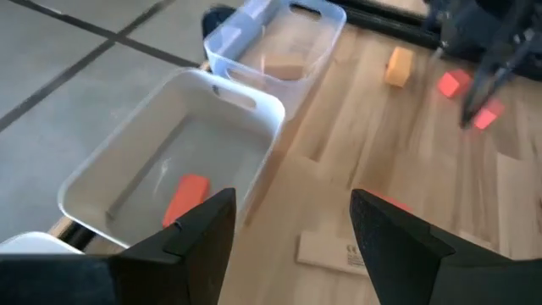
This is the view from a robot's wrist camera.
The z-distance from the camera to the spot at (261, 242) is 29 centimetres.
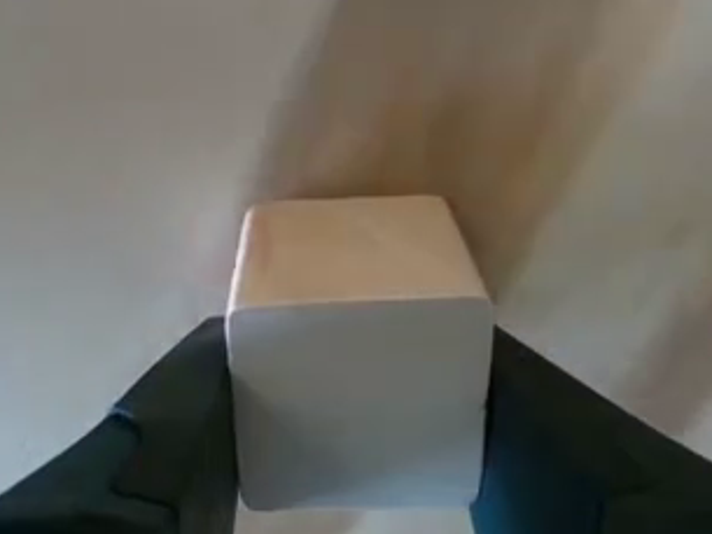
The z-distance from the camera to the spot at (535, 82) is 11 centimetres.
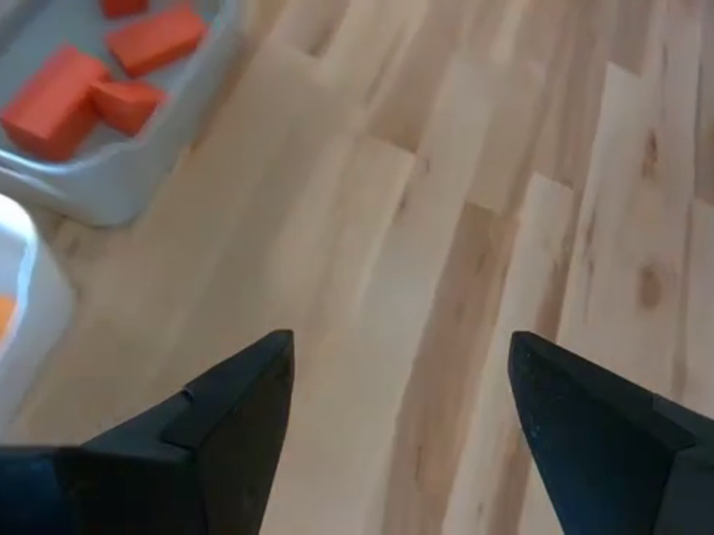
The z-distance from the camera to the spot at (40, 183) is 23 centimetres.
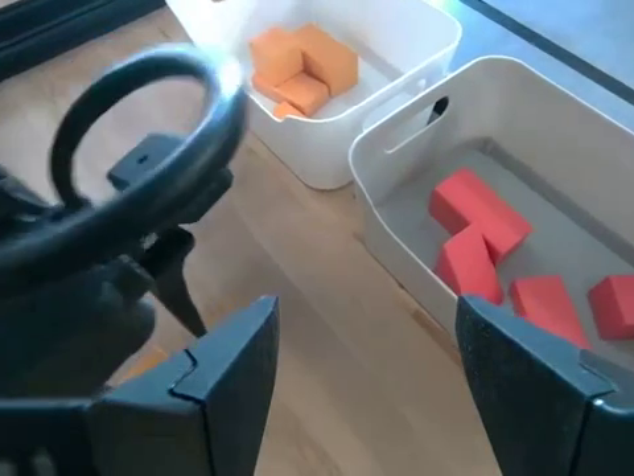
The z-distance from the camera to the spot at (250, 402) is 8 centimetres.
